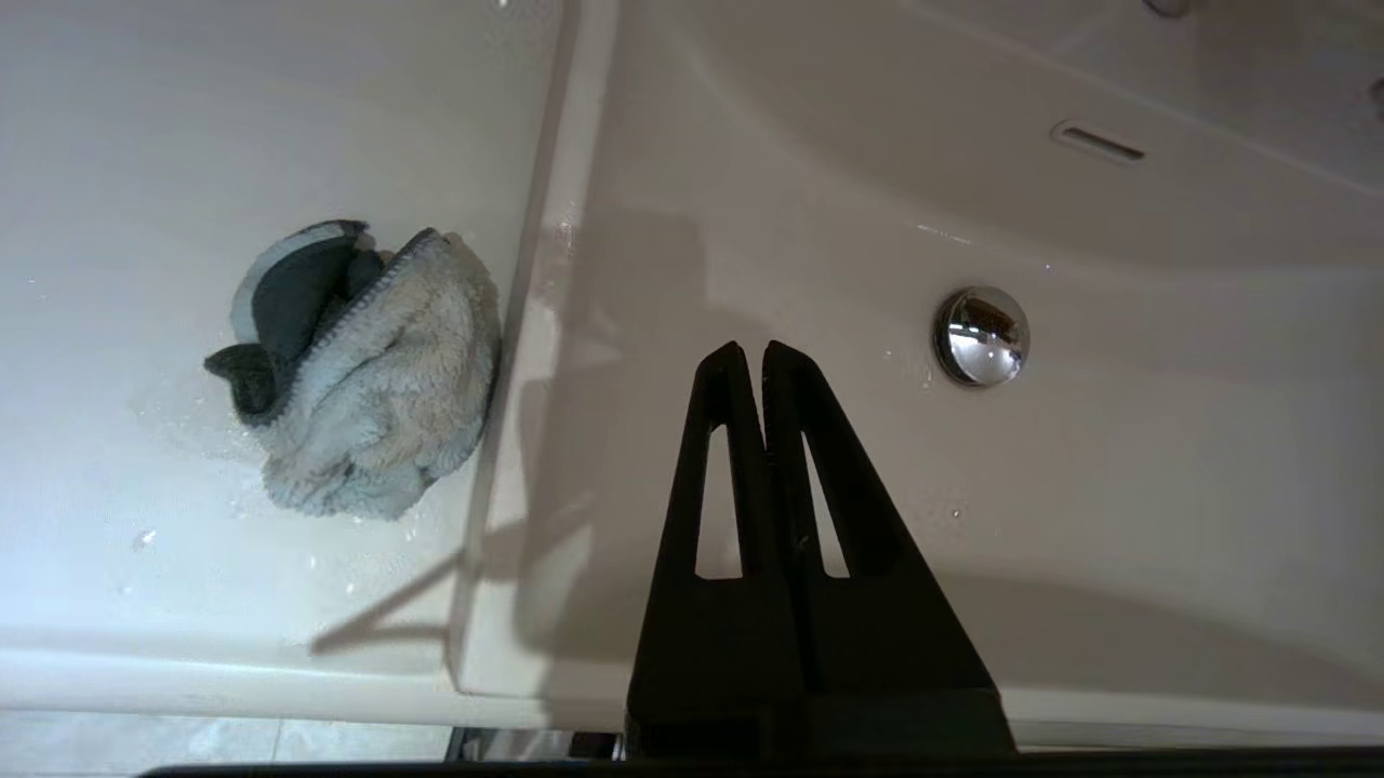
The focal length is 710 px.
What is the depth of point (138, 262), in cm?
28.3
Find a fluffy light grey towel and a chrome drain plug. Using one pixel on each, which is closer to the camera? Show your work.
Fluffy light grey towel: at (358, 369), depth ≈ 23.7 cm
Chrome drain plug: at (982, 322), depth ≈ 45.1 cm
Compare the depths: 23.7 < 45.1
Closer to the camera: fluffy light grey towel
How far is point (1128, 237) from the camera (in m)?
0.48
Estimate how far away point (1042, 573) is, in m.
0.45
